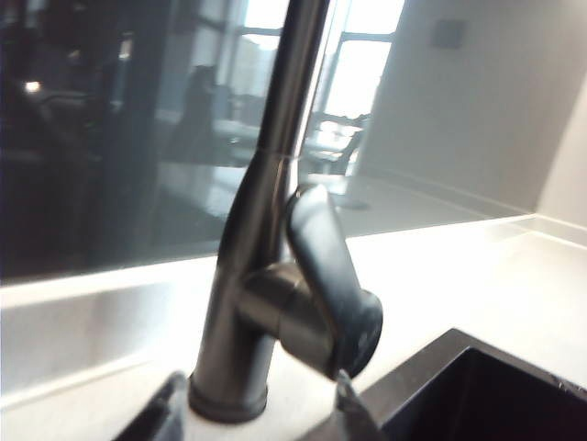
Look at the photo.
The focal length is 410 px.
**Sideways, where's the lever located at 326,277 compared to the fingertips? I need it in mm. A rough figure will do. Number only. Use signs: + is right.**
18

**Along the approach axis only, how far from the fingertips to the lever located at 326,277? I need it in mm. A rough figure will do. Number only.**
57

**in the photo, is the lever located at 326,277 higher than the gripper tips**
yes

